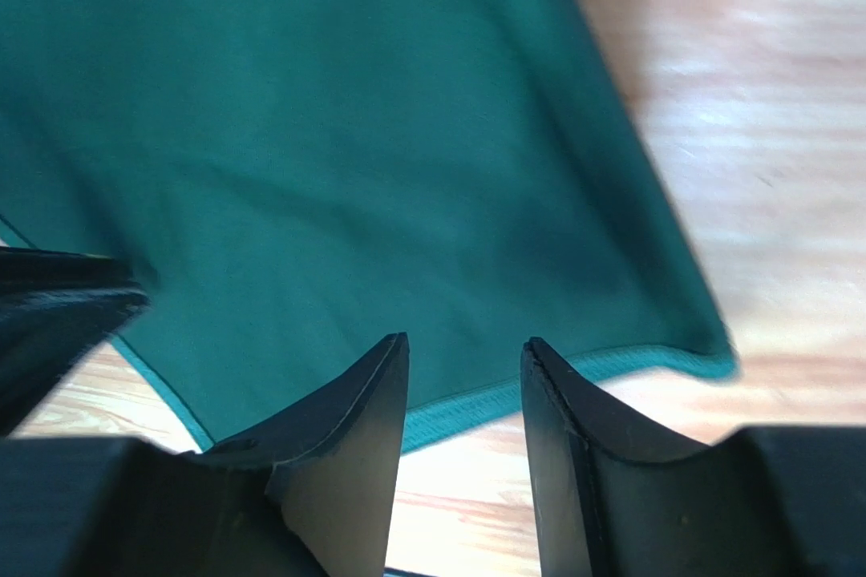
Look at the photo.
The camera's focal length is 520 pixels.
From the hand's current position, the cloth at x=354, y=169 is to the left.
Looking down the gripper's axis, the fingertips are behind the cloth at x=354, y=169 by 0.06 metres.
